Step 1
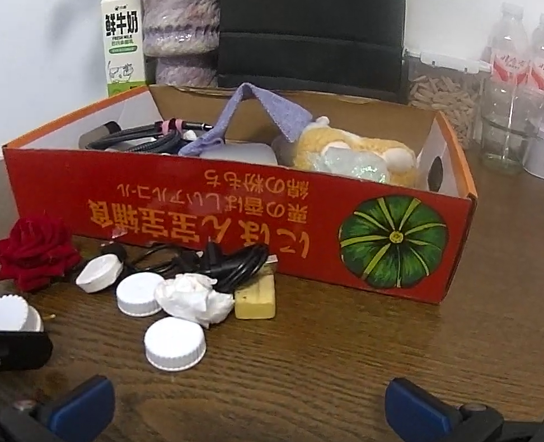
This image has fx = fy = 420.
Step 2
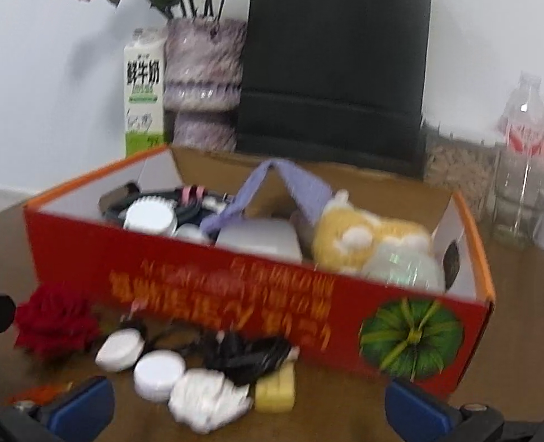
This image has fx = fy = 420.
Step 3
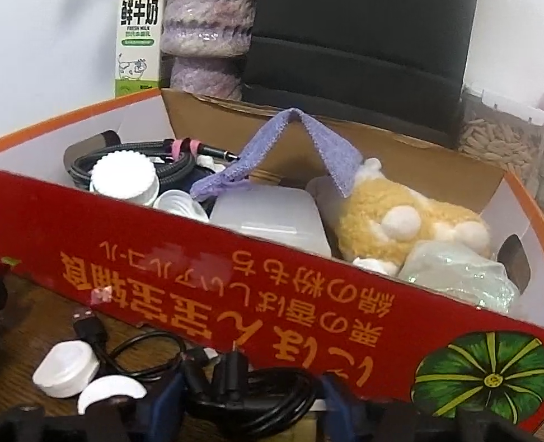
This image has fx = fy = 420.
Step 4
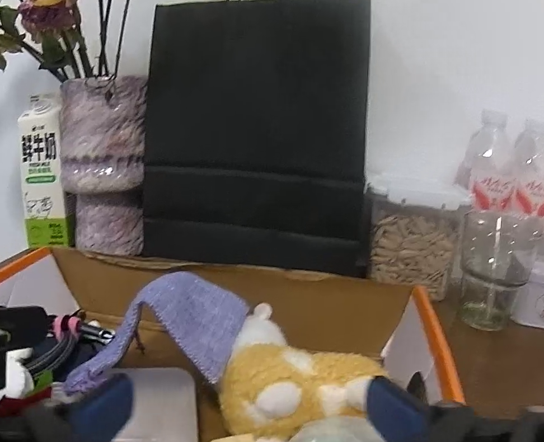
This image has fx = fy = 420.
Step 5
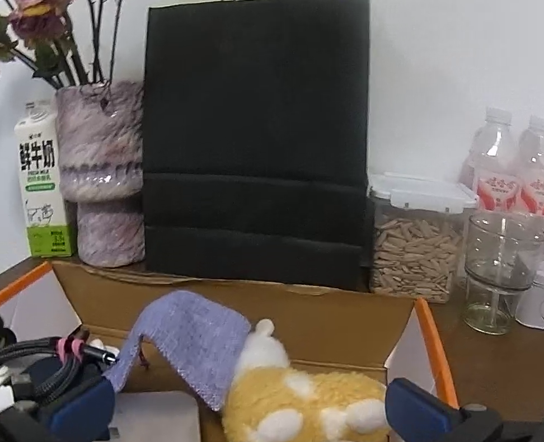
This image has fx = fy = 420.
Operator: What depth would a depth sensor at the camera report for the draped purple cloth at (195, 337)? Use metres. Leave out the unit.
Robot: 0.240
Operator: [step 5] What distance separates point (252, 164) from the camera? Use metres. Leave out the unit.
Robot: 0.442
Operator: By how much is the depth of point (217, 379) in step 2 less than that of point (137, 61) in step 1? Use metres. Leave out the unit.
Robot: 0.442
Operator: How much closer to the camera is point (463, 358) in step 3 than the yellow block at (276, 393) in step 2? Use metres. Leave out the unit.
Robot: 0.071
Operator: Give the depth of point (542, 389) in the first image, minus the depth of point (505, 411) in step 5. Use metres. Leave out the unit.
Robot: -0.094
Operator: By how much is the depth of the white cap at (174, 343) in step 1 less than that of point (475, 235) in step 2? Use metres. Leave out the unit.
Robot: 0.096
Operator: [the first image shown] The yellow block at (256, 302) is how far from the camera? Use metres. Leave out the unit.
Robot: 0.212
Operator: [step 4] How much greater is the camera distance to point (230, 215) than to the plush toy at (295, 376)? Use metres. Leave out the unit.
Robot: 0.258
